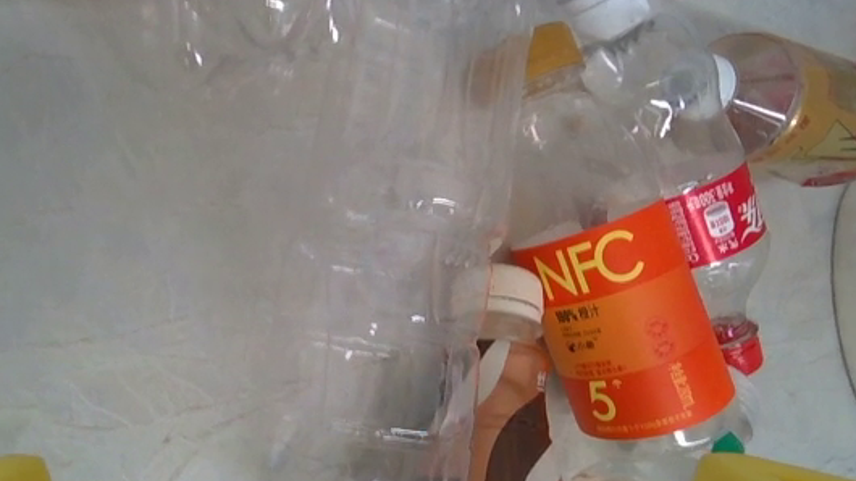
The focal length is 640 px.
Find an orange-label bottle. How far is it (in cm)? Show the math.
Pixel: (627, 328)
Edge pixels: (590, 230), (665, 432)
Size in the image = √((665 − 590)² + (432 − 230)²) = 215 px
Actual size ≈ 7.4 cm
Distance from the camera = focal length × actual size / size in the image = 640 × 7.4 / 215 = 22.0 cm
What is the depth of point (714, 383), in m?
0.217
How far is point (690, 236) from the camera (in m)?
0.248
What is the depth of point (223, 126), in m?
0.194
